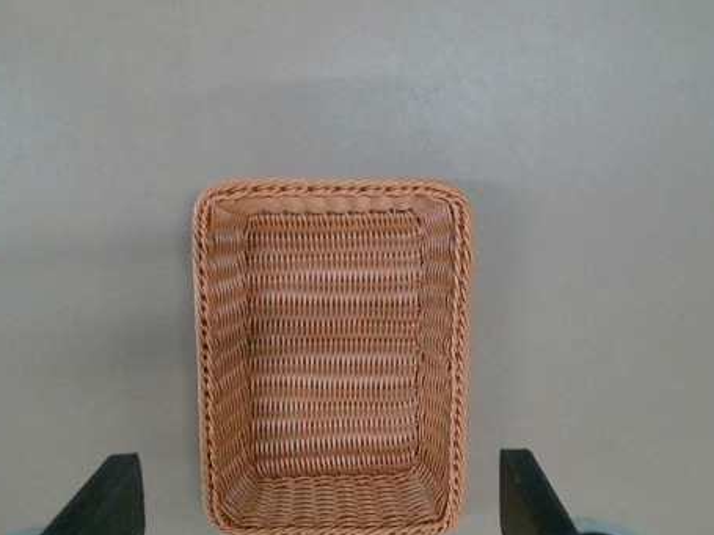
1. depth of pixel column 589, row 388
Somewhere near 617mm.
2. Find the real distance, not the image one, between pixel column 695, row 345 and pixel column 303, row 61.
Just about 477mm.
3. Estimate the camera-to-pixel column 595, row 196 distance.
It's about 579mm away.
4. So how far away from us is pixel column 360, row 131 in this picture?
569mm from the camera.
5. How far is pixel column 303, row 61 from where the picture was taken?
Roughly 557mm.
